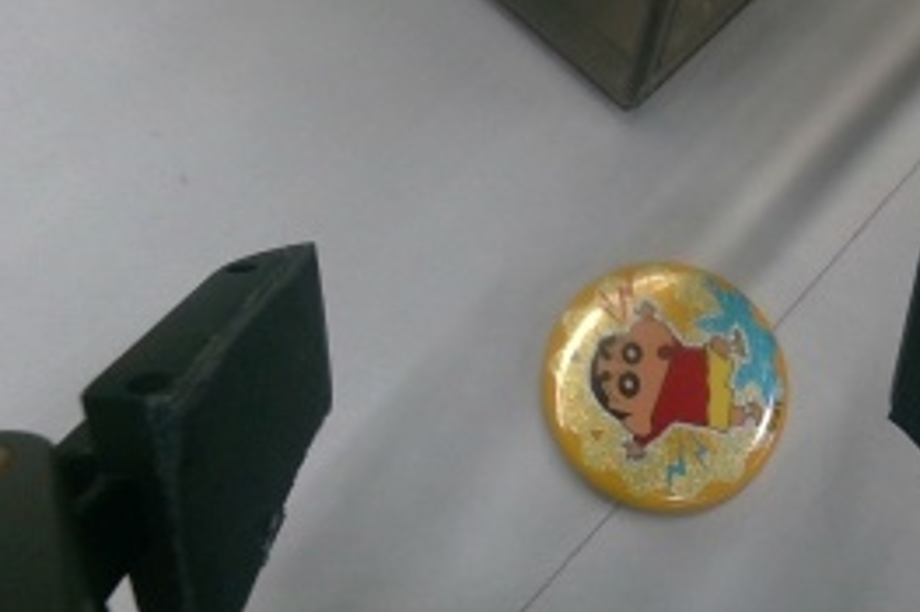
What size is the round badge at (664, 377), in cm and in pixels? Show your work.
Actual span ≈ 4.2 cm
Edges: (664, 264), (664, 508)
Span in the image = 508 − 264 = 244 px
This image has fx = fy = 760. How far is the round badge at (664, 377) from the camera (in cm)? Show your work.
Distance = focal length × actual span ÷ span in the image = 760 × 4.2 ÷ 244 = 13.1 cm
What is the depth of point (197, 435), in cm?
6.5
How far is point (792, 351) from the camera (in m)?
0.138
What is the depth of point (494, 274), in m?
0.138
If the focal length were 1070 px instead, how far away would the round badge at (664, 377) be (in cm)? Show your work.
Distance = focal length × actual span ÷ span in the image = 1070 × 4.2 ÷ 244 = 18.4 cm
